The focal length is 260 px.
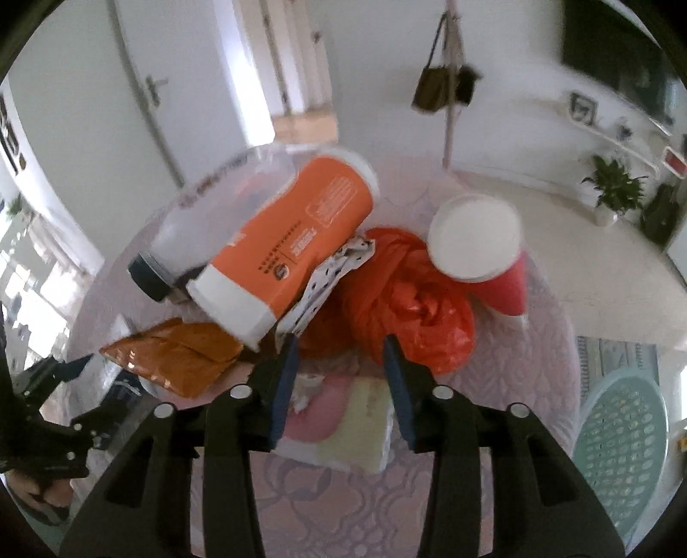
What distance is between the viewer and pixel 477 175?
1469mm

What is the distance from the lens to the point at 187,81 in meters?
1.036

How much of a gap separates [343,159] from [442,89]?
122.7cm

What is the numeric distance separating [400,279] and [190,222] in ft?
0.482

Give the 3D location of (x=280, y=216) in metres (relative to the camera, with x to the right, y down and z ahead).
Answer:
(-0.030, -0.031, 0.123)

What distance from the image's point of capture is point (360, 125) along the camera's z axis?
1.500 m

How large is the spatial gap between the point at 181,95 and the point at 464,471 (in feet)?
5.865

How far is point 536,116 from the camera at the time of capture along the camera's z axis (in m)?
1.004

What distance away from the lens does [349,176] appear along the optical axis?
13.8 cm

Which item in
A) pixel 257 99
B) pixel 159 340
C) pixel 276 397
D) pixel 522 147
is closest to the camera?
pixel 276 397

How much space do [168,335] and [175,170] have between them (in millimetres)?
1582

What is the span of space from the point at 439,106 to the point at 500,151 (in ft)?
1.933

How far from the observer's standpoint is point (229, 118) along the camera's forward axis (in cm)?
152.6

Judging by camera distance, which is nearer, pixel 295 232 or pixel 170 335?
pixel 295 232

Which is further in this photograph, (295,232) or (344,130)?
(344,130)

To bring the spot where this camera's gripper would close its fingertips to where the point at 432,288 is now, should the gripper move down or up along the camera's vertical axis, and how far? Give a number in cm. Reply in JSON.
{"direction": "up", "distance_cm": 3.2}

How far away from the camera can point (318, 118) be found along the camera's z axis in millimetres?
2447

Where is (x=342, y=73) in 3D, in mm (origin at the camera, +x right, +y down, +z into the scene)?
(-2, -1232, 1227)

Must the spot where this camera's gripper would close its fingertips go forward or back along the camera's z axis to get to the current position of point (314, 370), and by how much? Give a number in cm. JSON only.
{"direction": "forward", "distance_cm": 3.6}

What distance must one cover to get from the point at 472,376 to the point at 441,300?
0.059m

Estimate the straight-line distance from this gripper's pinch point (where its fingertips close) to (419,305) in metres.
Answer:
0.046

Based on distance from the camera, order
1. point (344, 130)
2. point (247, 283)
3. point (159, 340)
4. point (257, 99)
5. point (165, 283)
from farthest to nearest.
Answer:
point (257, 99)
point (344, 130)
point (165, 283)
point (159, 340)
point (247, 283)

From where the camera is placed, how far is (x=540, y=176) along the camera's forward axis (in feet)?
4.213

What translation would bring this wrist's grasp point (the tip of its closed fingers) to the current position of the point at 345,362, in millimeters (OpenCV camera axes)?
(0, 17, 37)

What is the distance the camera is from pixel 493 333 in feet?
0.521

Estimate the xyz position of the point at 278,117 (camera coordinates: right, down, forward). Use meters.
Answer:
(-0.775, -1.954, 2.692)

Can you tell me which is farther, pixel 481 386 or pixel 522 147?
pixel 522 147
